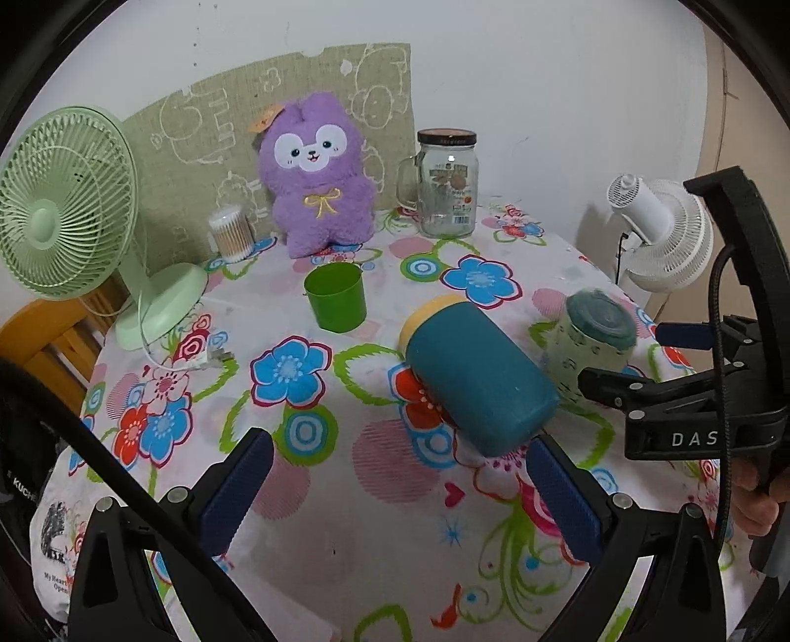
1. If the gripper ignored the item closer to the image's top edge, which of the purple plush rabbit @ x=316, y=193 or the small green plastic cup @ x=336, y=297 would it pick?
the small green plastic cup
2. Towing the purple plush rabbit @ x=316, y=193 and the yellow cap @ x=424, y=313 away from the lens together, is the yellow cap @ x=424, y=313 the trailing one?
yes
